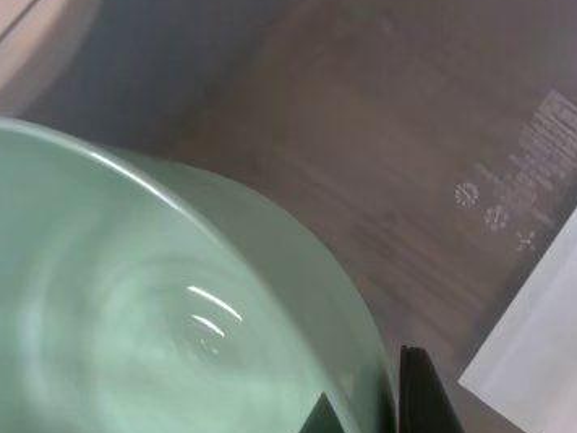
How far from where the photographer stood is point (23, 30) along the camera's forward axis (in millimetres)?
227

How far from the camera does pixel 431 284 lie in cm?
20.2

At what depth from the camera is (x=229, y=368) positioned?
14.2 cm

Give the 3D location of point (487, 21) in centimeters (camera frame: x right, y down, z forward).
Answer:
(8.3, -8.1, 20.6)

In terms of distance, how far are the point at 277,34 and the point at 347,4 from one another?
3.2cm

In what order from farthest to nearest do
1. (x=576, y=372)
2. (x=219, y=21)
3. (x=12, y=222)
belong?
(x=219, y=21)
(x=576, y=372)
(x=12, y=222)

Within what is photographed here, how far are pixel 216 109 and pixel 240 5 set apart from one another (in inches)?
1.76

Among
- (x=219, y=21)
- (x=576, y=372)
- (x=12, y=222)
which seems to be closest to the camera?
(x=12, y=222)

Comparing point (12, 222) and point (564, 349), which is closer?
point (12, 222)

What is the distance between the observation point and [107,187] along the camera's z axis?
133 millimetres

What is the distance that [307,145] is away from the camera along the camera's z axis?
21.1 cm

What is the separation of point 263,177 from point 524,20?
0.416ft

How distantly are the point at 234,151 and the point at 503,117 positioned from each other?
0.110 meters

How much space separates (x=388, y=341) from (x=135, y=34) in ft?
0.523

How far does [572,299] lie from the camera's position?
19.5cm

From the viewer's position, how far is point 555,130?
0.656 feet

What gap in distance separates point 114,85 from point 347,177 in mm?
101

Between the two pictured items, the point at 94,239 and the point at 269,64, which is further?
the point at 269,64

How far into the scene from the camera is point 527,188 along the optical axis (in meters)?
0.200

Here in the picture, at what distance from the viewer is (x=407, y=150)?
20.6 cm

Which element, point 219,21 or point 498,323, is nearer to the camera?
point 498,323

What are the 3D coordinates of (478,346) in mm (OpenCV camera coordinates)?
(74, 51, 199)

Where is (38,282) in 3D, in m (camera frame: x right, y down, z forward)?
(-0.063, 0.017, 0.146)
